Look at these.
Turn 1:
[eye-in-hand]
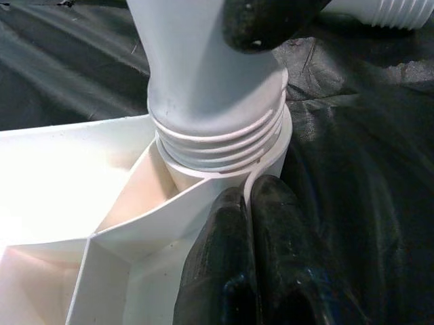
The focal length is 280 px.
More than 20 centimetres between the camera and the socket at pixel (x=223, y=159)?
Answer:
No.
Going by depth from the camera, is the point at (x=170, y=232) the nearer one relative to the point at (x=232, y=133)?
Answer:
No.
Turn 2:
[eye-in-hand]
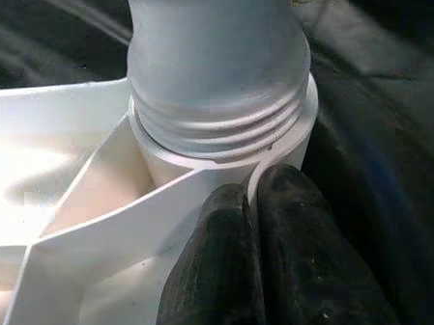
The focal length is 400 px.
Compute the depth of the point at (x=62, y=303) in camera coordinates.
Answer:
11.7 centimetres.
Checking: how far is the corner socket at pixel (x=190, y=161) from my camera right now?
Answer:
9.8 centimetres.
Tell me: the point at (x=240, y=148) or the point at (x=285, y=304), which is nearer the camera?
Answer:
The point at (x=285, y=304).
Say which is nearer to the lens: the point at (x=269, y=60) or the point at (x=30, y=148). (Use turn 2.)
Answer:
The point at (x=269, y=60).
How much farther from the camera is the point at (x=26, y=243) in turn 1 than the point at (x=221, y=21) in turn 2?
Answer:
4.7 centimetres.
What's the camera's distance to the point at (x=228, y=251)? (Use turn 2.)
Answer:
6.7 centimetres.
